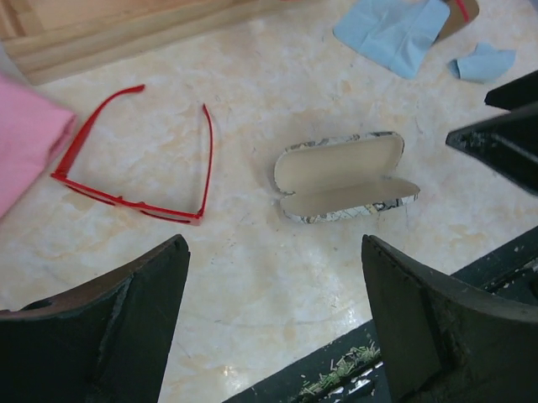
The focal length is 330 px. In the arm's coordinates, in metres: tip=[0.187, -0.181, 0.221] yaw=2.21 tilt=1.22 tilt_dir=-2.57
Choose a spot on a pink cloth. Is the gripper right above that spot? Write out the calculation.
Pink cloth: at (25, 135)
Where the gripper would land: (240, 286)
Gap right in the picture ≈ -0.221 m
Gap up in the picture ≈ 0.138 m
Picture right, in the arm's axes = (cos(yaw), sin(yaw)) = (cos(2.21), sin(2.21)) = (-0.597, 0.803)
Picture up, in the arm's axes = (-sin(yaw), cos(yaw)) = (-0.803, -0.597)
Move = gap right · picture right + gap up · picture up = -0.221 · (-0.597, 0.803) + 0.138 · (-0.803, -0.597) = (0.021, -0.260) m
Target = tip + move = (0.187, -0.181) + (0.021, -0.260) = (0.208, -0.441) m
Distance to move = √(0.021² + (-0.260)²) = 0.261 m
Lined up (within 0.02 m)? 0.261 ≥ 0.02, so no
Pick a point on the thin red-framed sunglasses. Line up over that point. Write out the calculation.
Thin red-framed sunglasses: at (195, 217)
Where the gripper would land: (240, 286)
Gap right in the picture ≈ -0.049 m
Gap up in the picture ≈ 0.060 m
Picture right, in the arm's axes = (cos(yaw), sin(yaw)) = (cos(2.21), sin(2.21)) = (-0.597, 0.803)
Picture up, in the arm's axes = (-sin(yaw), cos(yaw)) = (-0.803, -0.597)
Move = gap right · picture right + gap up · picture up = -0.049 · (-0.597, 0.803) + 0.060 · (-0.803, -0.597) = (-0.019, -0.075) m
Target = tip + move = (0.187, -0.181) + (-0.019, -0.075) = (0.168, -0.256) m
Distance to move = √((-0.019)² + (-0.075)²) = 0.077 m
Lined up to begin with (within 0.02 m)? 0.077 ≥ 0.02, so no
